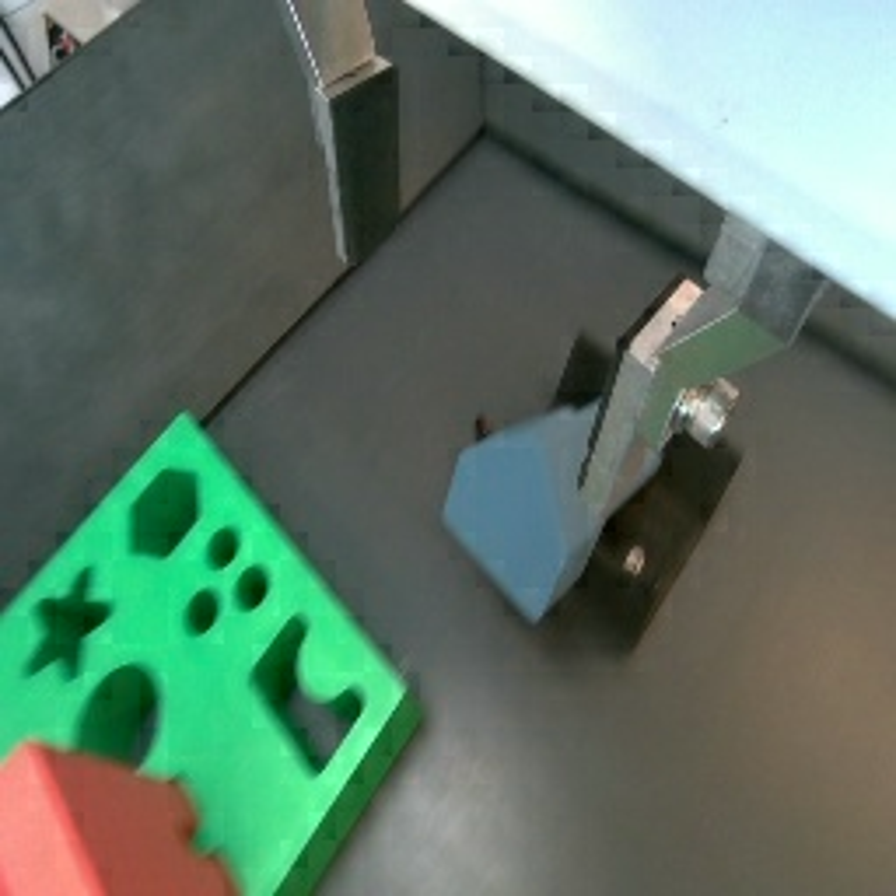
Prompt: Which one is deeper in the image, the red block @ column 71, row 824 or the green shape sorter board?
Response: Farther: the green shape sorter board

